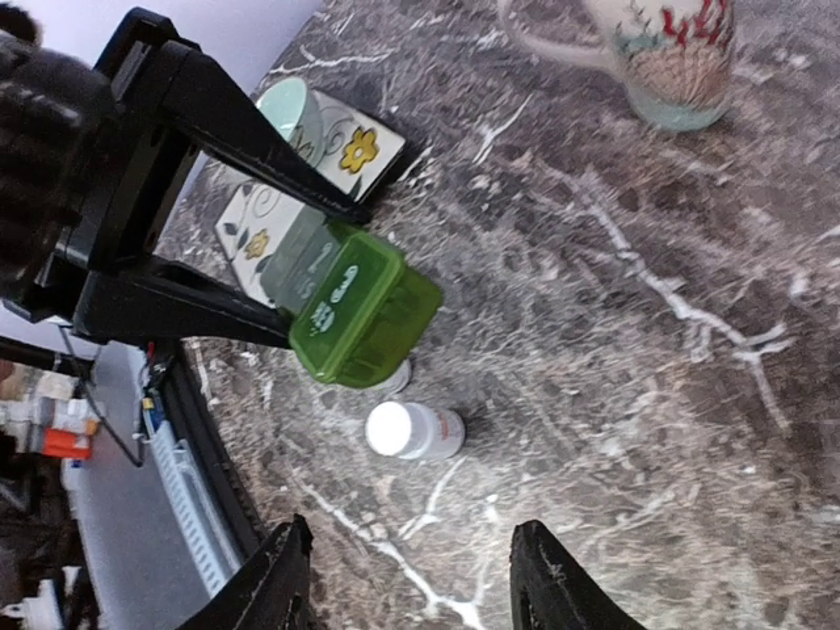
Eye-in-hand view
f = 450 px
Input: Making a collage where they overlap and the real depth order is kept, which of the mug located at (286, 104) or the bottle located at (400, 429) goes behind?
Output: The mug.
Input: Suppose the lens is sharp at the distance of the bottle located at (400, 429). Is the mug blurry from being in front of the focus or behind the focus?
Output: Behind the focus.
